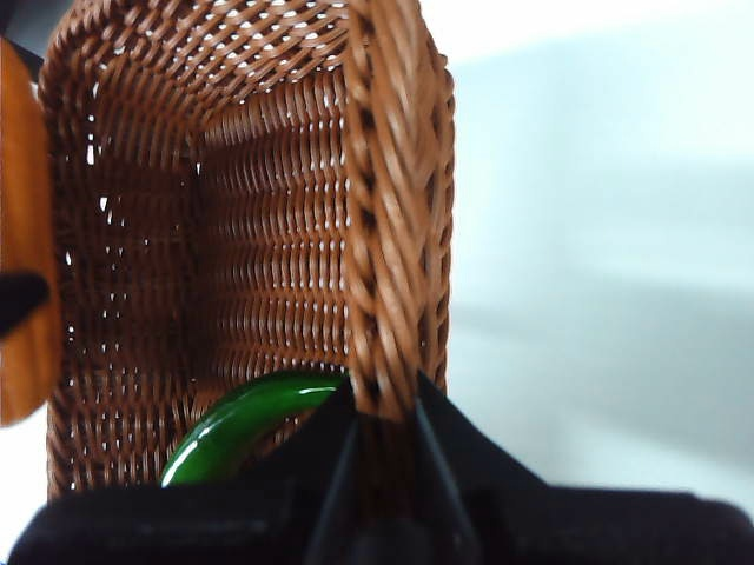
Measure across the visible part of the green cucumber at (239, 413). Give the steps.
Actual span ≈ 2.0 cm
Edge pixels: (225, 395), (260, 440)
Span in the image = √((260 − 225)² + (440 − 395)²) = 57 px
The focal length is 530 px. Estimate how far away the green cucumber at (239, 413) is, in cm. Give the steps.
Distance = focal length × actual span / span in the image = 530 × 2.0 / 57 = 18.6 cm
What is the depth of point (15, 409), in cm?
19.7
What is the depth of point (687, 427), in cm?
22.6
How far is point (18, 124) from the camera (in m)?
0.20
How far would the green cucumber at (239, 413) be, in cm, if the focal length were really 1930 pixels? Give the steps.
Distance = focal length × actual span / span in the image = 1930 × 2.0 / 57 = 67.7 cm
